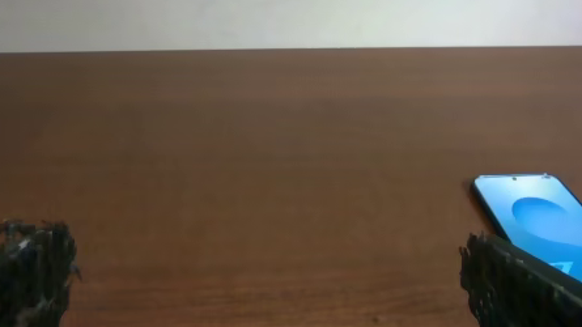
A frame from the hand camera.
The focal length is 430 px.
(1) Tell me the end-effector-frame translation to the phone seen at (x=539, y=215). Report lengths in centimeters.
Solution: right 20.3, down 14.8 and forward 18.4
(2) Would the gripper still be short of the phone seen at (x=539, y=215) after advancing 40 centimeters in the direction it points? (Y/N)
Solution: N.
